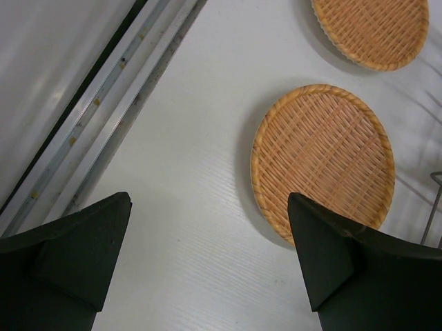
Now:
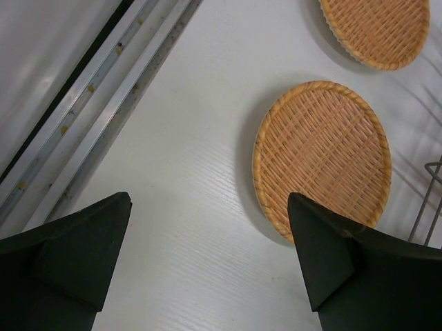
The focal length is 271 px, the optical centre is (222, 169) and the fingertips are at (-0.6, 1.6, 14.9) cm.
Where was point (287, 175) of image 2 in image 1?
[287, 178]
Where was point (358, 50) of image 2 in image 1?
[355, 53]
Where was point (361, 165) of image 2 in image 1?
[363, 166]
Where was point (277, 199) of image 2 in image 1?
[276, 202]
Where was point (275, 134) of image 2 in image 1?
[272, 138]
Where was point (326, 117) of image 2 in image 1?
[324, 120]
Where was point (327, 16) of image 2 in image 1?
[320, 21]
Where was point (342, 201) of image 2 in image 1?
[345, 202]
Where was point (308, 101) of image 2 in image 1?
[305, 104]
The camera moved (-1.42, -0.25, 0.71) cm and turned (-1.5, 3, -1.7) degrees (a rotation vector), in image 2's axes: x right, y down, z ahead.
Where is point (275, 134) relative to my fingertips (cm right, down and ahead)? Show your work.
Match in image 1: (272, 138)
Lens distortion: small
Corrected for the turn = (272, 138) rotated by (1.5, -3, 1.7) degrees = (259, 132)
Disparity in x = 259 - 275 = -16 px
Pixels from centre = 259 - 222 = 37 px
Depth = (focal length * move right - pixels from centre * move ahead) / disparity = (271 * (-1.42) - 37 * 0.71) / (-16) = (-384.82 - 26.27) / (-16) = -411.09 / (-16) = 25.7 cm
Right of the camera = (x - centre x) * depth / focal length = (275 - 222) * 25.7 / 271 = 5.0 cm
Down from the camera = (y - centre y) * depth / focal length = (134 - 169) * 25.7 / 271 = -3.3 cm
From the fingertips = (right, down, depth) - fingertips = (5.0, -3.3, 25.7) - (-0.6, 1.6, 14.9) = (5.6, -4.9, 10.8) cm
Would the fingertips close on that exact spot? no
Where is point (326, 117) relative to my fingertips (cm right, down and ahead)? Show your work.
Match in image 1: (324, 120)
Lens distortion: small
Corrected for the turn = (324, 120) rotated by (1.5, -3, 1.7) degrees = (310, 116)
Disparity in x = 310 - 326 = -16 px
Pixels from centre = 310 - 222 = 88 px
Depth = (focal length * move right - pixels from centre * move ahead) / disparity = (271 * (-1.42) - 88 * 0.71) / (-16) = (-384.82 - 62.48) / (-16) = -447.3 / (-16) = 28.0 cm
Right of the camera = (x - centre x) * depth / focal length = (326 - 222) * 28.0 / 271 = 10.7 cm
Down from the camera = (y - centre y) * depth / focal length = (117 - 169) * 28.0 / 271 = -5.4 cm
From the fingertips = (right, down, depth) - fingertips = (10.7, -5.4, 28.0) - (-0.6, 1.6, 14.9) = (11.3, -7.0, 13.1) cm
Would the fingertips close on that exact spot? no
